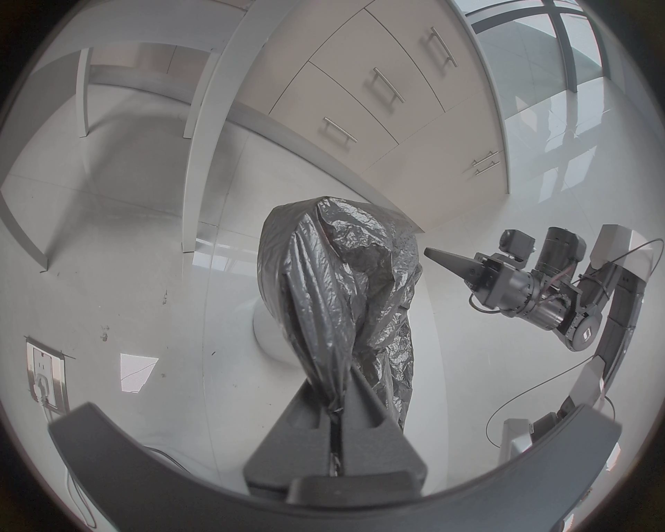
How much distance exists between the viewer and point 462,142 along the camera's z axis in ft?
1.85

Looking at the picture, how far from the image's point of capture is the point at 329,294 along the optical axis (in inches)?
2.80

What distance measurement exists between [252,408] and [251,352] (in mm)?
120

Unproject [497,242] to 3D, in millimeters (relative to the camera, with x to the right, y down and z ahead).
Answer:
(1022, -150, 858)

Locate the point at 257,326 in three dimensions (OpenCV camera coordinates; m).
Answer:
(-0.155, 0.124, 0.347)

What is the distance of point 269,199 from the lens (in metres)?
0.51

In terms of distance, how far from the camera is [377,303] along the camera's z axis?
94 millimetres

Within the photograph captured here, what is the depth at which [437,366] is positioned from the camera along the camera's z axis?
2.962 feet

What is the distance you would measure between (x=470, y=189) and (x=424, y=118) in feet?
1.90

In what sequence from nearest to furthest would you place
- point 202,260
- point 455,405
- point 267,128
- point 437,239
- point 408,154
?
point 202,260, point 267,128, point 408,154, point 455,405, point 437,239

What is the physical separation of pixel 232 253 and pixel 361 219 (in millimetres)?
379

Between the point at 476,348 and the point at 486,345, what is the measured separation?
65 mm

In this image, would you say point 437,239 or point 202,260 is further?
point 437,239

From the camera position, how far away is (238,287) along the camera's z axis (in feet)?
1.20

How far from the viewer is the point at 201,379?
248mm

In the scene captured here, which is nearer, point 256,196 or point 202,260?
point 202,260

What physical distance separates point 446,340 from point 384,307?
1219 millimetres

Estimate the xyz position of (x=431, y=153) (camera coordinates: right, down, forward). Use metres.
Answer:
(0.433, -0.493, 0.637)

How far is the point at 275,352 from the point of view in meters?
0.35

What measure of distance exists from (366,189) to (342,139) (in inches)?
14.09

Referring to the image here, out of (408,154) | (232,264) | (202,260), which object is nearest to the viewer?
(202,260)

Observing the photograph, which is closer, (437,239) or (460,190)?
(460,190)

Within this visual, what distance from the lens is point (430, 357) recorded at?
0.87 metres
